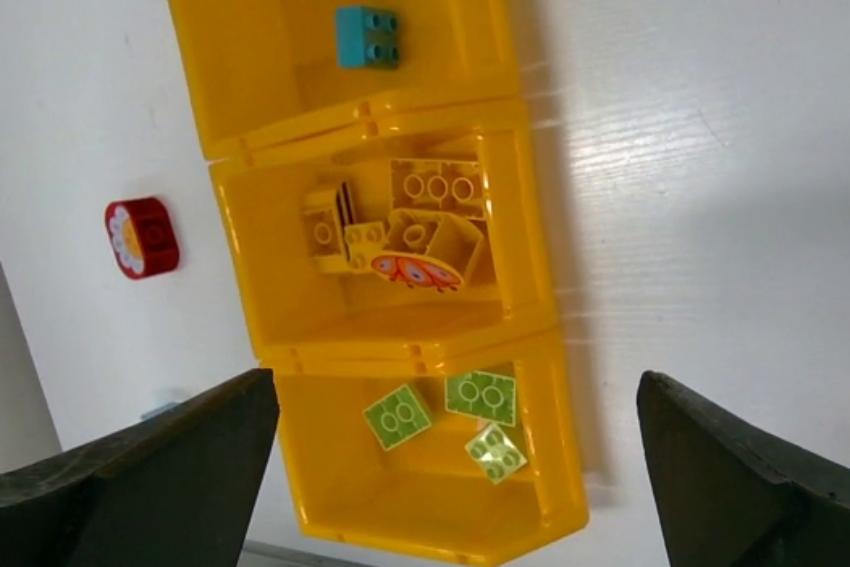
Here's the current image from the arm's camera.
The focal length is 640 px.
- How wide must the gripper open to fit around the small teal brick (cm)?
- Best guess: 3.4 cm.
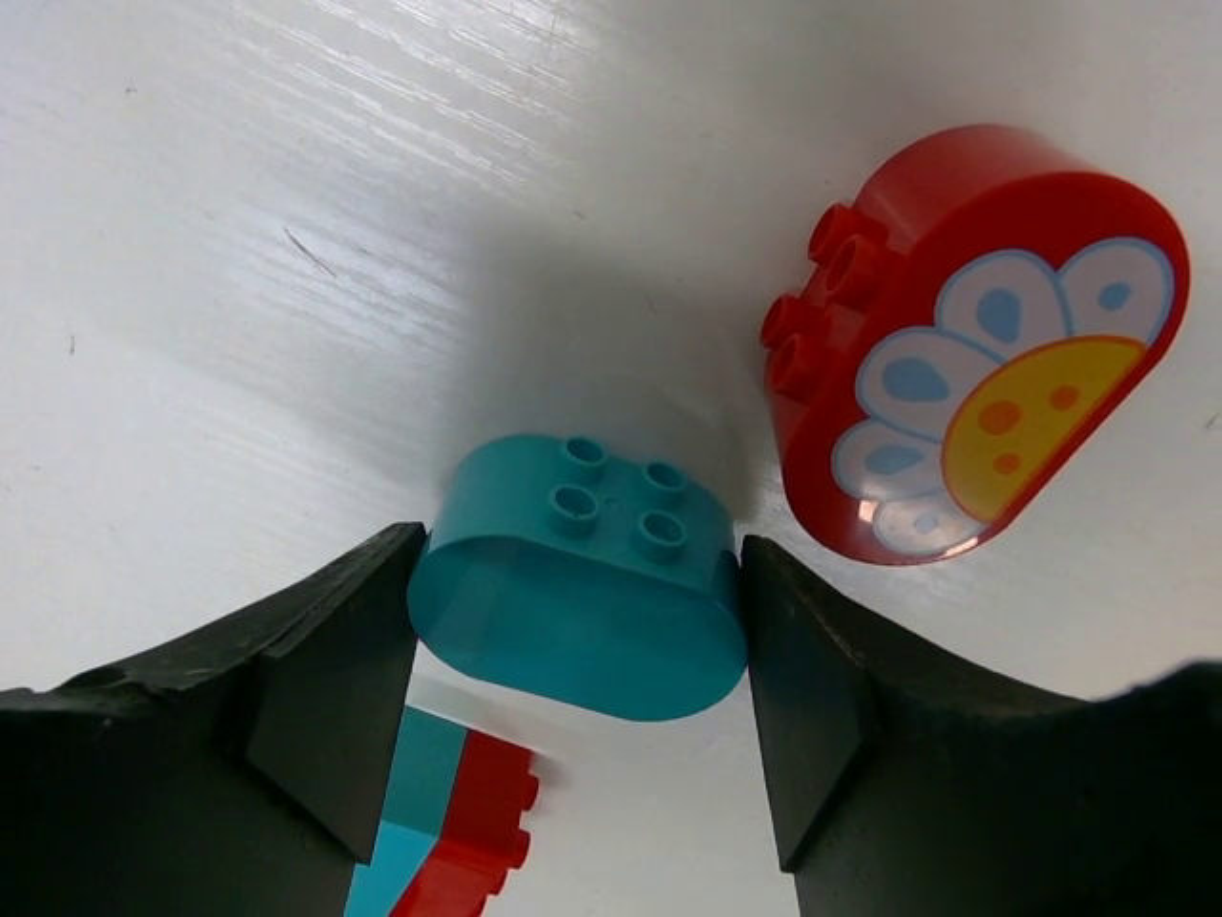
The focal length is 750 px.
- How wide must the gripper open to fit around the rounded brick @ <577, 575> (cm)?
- Best guess: 5.5 cm.
